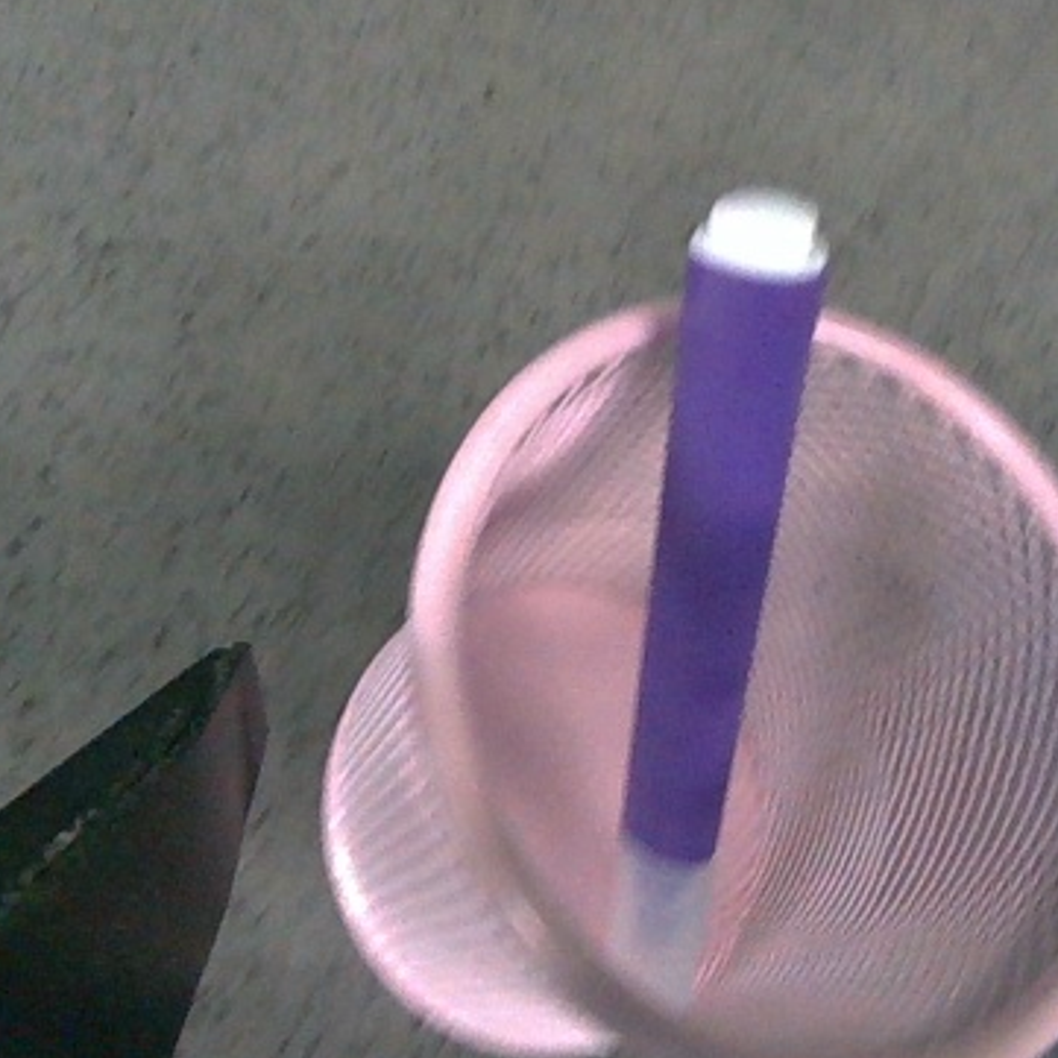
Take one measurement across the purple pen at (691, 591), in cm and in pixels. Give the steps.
Actual size ≈ 1.3 cm
Edge pixels: (652, 585), (762, 604)
Size in pixels = √((762 - 652)² + (604 - 585)²) = 112 px
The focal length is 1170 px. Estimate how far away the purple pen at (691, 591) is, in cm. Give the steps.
Distance = focal length · actual size / size in pixels = 1170 · 1.3 / 112 = 13.6 cm
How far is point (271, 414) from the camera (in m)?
0.223
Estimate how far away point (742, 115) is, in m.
0.310
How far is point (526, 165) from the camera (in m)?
0.275
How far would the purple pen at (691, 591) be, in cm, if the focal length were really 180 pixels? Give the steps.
Distance = focal length · actual size / size in pixels = 180 · 1.3 / 112 = 2.1 cm
